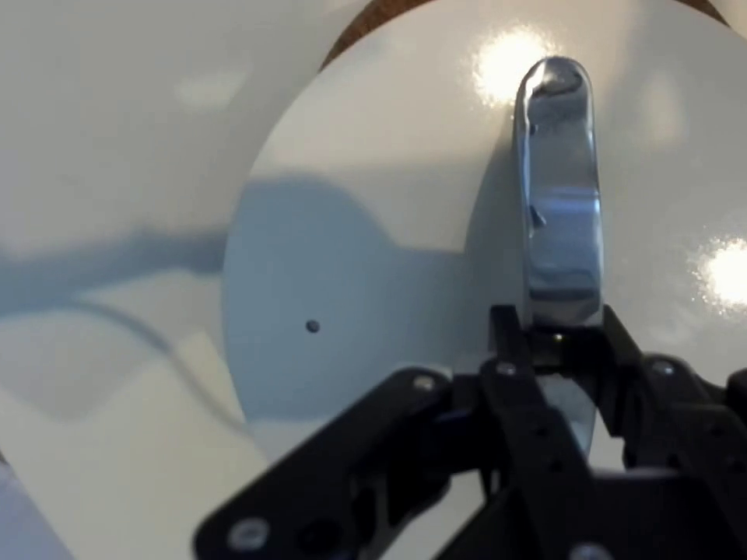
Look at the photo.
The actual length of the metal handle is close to 7.5 cm.
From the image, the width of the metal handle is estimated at 2.2 cm.
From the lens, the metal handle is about 15.7 cm away.
